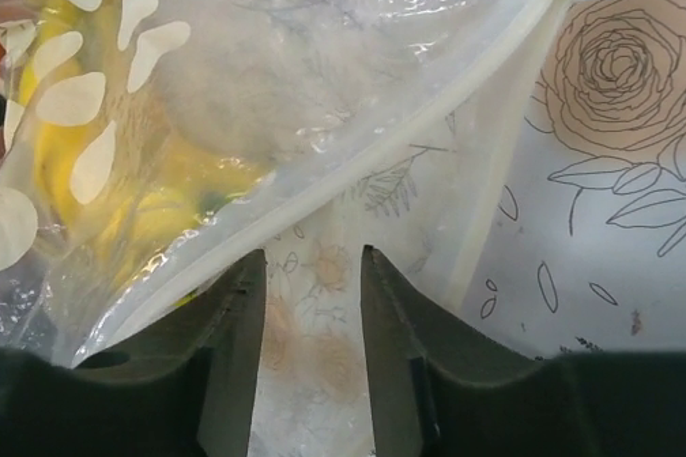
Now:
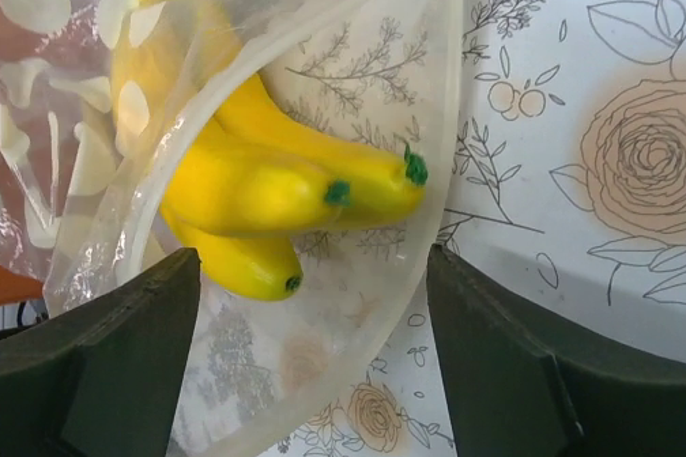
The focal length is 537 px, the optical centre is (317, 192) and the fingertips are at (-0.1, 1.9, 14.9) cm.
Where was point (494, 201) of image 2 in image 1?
[450, 132]
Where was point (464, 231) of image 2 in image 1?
[420, 165]
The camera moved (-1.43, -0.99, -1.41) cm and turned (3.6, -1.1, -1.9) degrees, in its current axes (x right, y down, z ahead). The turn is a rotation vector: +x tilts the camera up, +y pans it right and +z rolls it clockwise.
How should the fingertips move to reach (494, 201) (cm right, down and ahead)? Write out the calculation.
Same point in image 1: (450, 132)
Lens distortion: small
Corrected for the turn = (450, 132) rotated by (-3.6, 1.1, 1.9) degrees = (462, 170)
Parallax in x = 462 - 494 = -32 px
Pixels from centre = 462 - 317 = 145 px
Depth = (focal length · move right - pixels from centre · move ahead) / parallax = (537 · (-1.43) - 145 · (-1.41)) / (-32) = (-767.91 - (-204.45)) / (-32) = -563.46 / (-32) = 17.6 cm
Right of the camera = (x - centre x) · depth / focal length = (494 - 317) · 17.6 / 537 = 5.8 cm
Down from the camera = (y - centre y) · depth / focal length = (201 - 192) · 17.6 / 537 = 0.3 cm
Offset = (right, down, depth) - fingertips = (5.8, 0.3, 17.6) - (-0.1, 1.9, 14.9) = (5.9, -1.6, 2.7) cm
Is that point where the fingertips would close? no
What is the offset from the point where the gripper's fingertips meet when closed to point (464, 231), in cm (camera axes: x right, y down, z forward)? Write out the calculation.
Same point in image 1: (420, 165)
Lens distortion: small
Corrected for the turn = (420, 165) rotated by (-3.6, 1.1, 1.9) degrees = (431, 202)
Parallax in x = 431 - 464 = -33 px
Pixels from centre = 431 - 317 = 114 px
Depth = (focal length · move right - pixels from centre · move ahead) / parallax = (537 · (-1.43) - 114 · (-1.41)) / (-33) = (-767.91 - (-160.74)) / (-33) = -607.17 / (-33) = 18.4 cm
Right of the camera = (x - centre x) · depth / focal length = (464 - 317) · 18.4 / 537 = 5.0 cm
Down from the camera = (y - centre y) · depth / focal length = (231 - 192) · 18.4 / 537 = 1.3 cm
Offset = (right, down, depth) - fingertips = (5.0, 1.3, 18.4) - (-0.1, 1.9, 14.9) = (5.1, -0.6, 3.5) cm
Is that point where the fingertips would close? no
